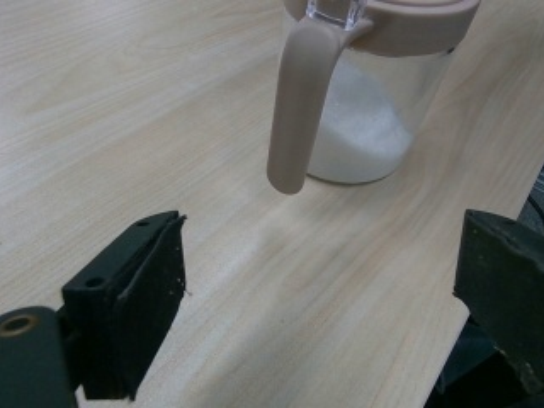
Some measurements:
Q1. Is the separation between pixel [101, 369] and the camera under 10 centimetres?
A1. yes

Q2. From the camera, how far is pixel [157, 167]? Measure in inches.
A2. 7.5

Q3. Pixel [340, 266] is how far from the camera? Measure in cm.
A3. 16.3

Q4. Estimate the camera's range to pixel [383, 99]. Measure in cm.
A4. 15.4

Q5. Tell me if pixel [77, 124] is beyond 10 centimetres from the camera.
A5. yes

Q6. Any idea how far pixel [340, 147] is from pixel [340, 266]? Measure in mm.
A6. 56

